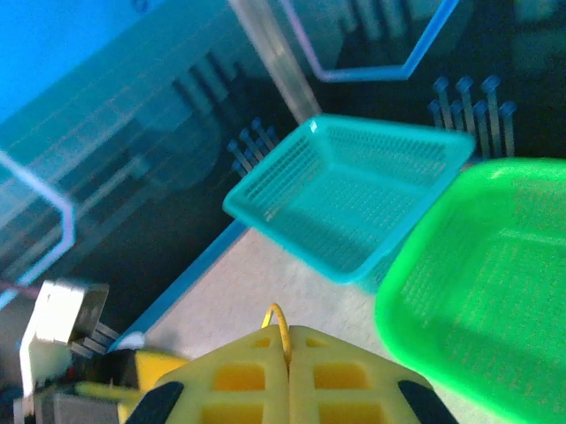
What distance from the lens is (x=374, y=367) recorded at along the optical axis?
2.67 inches

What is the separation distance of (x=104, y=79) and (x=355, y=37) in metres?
0.422

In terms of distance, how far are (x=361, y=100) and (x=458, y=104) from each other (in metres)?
0.198

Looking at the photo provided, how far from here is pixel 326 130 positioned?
671 millimetres

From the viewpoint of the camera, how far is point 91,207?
614mm

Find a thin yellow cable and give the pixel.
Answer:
(281, 322)

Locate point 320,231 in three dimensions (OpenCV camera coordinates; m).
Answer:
(0.064, 0.029, 0.611)

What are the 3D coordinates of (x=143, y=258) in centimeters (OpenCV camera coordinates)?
(-28.4, 8.6, 69.7)

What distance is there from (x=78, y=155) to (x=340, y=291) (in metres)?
0.486

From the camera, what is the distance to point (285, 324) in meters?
0.090

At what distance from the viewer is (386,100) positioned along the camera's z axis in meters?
0.623

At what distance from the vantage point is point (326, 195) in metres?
0.666

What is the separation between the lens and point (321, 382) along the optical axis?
7.0cm

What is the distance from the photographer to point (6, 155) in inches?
20.74

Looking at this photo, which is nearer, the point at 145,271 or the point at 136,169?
the point at 136,169

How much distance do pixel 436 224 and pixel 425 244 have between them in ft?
0.093

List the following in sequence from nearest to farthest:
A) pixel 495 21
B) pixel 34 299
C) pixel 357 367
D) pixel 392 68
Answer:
1. pixel 357 367
2. pixel 495 21
3. pixel 392 68
4. pixel 34 299

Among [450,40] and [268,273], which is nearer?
[450,40]
